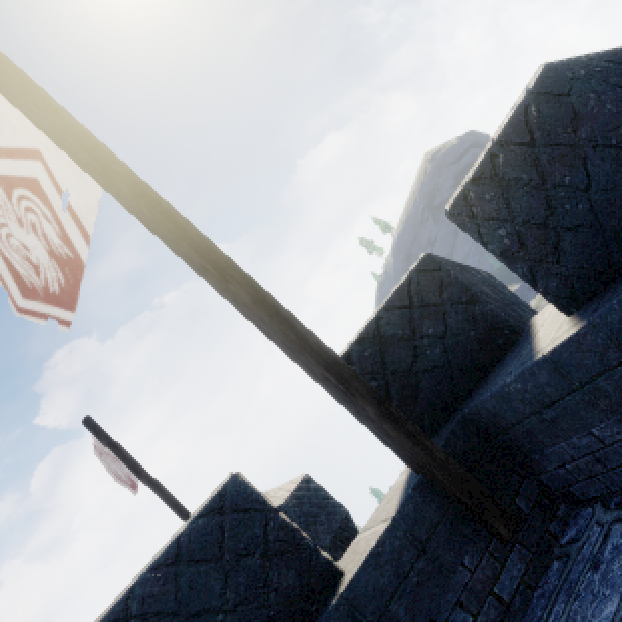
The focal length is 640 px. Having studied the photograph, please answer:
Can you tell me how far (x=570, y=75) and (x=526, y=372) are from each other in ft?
6.22

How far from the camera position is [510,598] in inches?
172

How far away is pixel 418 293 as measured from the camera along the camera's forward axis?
16.5ft

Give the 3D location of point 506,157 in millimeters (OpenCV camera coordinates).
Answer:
(1019, -794, 3134)

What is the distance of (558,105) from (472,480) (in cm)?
277

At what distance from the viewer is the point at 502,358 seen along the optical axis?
4888 millimetres

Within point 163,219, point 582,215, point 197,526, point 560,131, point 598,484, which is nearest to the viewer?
point 560,131

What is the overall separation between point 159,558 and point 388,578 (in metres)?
1.38

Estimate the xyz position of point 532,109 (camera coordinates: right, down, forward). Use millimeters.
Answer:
(1054, -954, 2808)

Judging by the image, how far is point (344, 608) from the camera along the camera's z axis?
4.21m

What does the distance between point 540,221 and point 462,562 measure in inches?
92.9

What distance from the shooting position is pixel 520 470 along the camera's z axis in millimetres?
4693

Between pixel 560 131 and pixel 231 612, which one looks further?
pixel 231 612

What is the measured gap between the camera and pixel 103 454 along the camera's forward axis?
16.7m

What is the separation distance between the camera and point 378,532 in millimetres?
4513

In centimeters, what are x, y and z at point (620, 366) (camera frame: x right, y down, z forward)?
(163, 29, 322)

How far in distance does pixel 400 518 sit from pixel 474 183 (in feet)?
7.46

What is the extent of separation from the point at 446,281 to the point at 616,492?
1.85m

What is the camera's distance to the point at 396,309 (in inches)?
201

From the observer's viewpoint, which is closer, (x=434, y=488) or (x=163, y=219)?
(x=434, y=488)

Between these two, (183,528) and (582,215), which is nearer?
(582,215)

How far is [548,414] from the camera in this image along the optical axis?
4000 millimetres

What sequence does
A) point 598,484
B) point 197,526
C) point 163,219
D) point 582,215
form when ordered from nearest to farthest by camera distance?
point 582,215 → point 598,484 → point 197,526 → point 163,219
